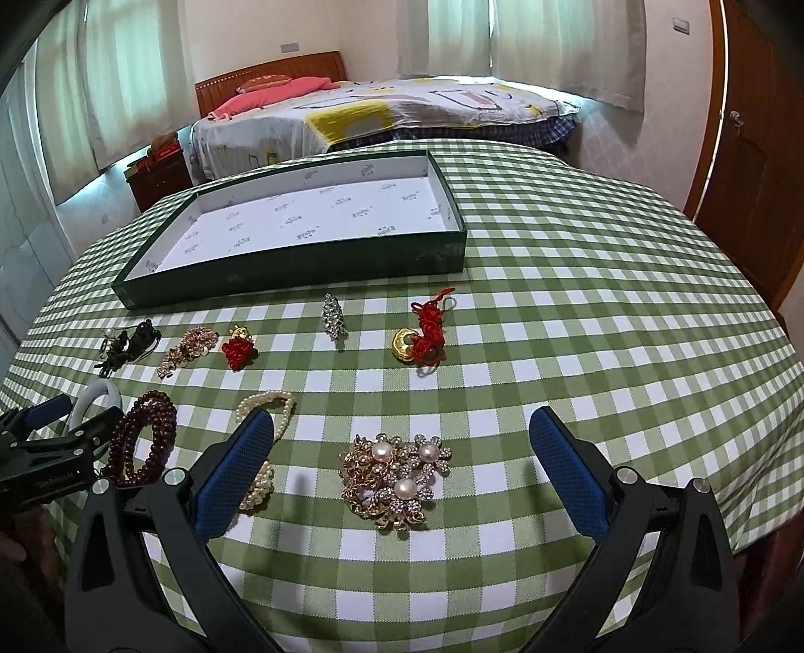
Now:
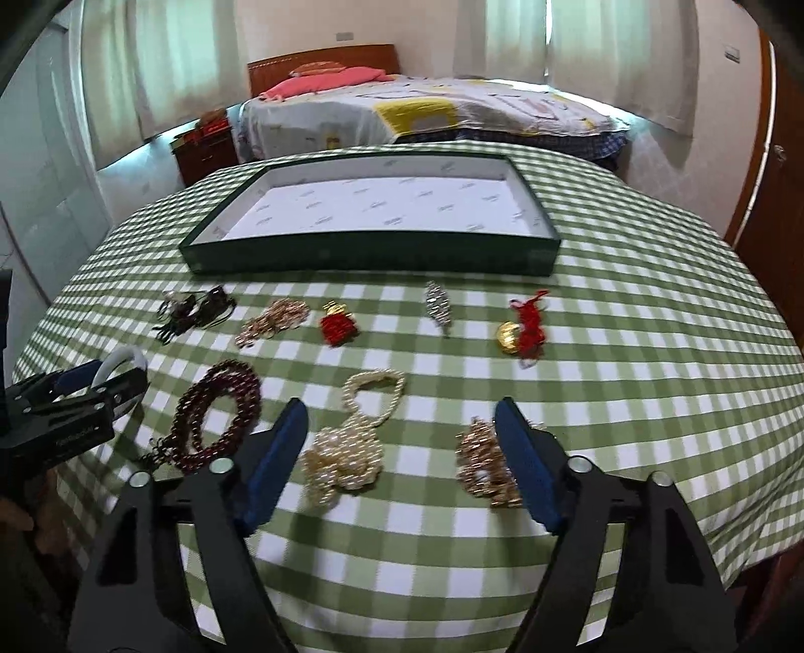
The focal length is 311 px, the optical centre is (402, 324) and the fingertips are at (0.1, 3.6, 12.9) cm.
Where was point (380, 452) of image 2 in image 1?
[270, 473]
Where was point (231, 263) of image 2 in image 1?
[158, 296]
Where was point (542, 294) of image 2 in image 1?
[447, 292]
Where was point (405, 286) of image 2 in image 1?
[306, 301]
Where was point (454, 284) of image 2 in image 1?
[357, 293]
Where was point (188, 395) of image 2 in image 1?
[119, 426]
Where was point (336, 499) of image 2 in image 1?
[236, 519]
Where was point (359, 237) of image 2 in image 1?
[266, 256]
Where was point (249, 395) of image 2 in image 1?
[164, 423]
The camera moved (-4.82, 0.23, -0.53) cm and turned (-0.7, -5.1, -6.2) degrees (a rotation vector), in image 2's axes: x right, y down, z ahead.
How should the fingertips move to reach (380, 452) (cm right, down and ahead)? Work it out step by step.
Match in image 1: (270, 473)
Lens distortion: too large to triangulate
Depth: about 13.7 cm
Right of the camera: about -1.0 cm
Down from the camera: about 6.0 cm
From the fingertips = (right, down, depth) - fingertips = (-1.0, 6.0, 13.7) - (0.1, 3.6, 12.9) = (-1.1, 2.4, 0.8) cm
Between the fingers? no
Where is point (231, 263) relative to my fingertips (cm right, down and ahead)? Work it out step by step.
Match in image 1: (158, 296)
Lens distortion: too large to triangulate
Depth: about 23.6 cm
Right of the camera: about -14.8 cm
Down from the camera: about -5.2 cm
From the fingertips = (right, down, depth) - fingertips = (-14.8, -5.2, 23.6) - (0.1, 3.6, 12.9) = (-14.9, -8.8, 10.7) cm
Between the fingers? no
